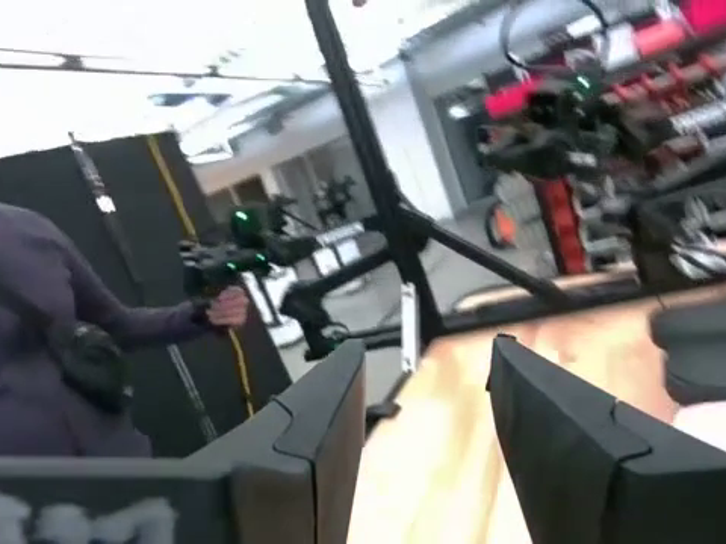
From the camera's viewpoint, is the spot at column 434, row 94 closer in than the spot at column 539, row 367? no
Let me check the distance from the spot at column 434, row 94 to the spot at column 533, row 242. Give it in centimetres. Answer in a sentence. It's about 298 cm.
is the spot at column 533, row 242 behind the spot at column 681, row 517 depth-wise yes
